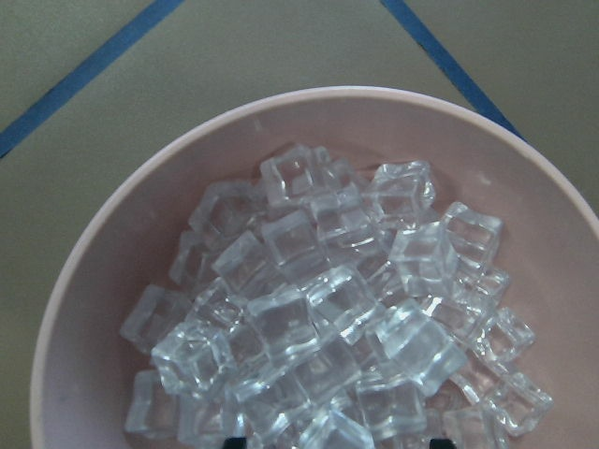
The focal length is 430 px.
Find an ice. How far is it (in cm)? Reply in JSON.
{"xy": [161, 308], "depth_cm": 18.5}
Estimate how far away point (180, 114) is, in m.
0.231
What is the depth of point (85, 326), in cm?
15.0
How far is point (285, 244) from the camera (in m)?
0.181
